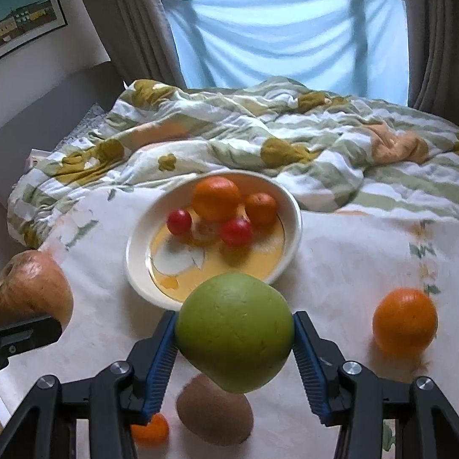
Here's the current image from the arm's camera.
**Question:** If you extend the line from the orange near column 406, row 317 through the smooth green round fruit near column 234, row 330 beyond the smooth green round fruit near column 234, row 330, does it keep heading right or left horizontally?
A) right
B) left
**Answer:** B

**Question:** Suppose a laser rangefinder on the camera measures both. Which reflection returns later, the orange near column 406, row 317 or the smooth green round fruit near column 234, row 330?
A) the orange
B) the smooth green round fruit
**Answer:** A

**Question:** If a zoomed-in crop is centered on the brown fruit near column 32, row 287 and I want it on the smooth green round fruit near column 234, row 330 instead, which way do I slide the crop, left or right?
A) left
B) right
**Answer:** B

